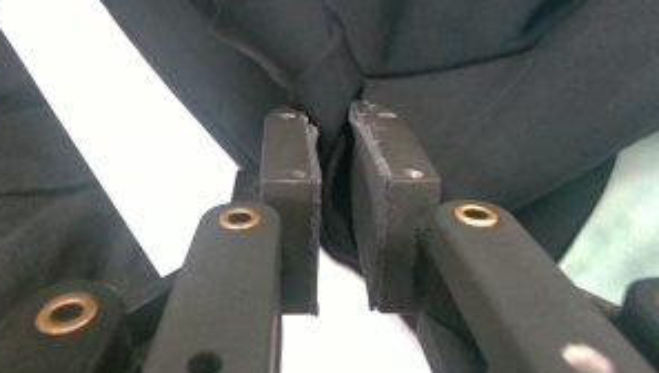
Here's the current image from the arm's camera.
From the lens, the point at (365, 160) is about 9 cm away.
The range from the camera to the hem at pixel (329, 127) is 12 cm.
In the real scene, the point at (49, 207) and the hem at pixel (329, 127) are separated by 14 cm, point to point.
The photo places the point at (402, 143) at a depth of 9 cm.
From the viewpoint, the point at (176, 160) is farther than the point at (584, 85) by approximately 6 cm.
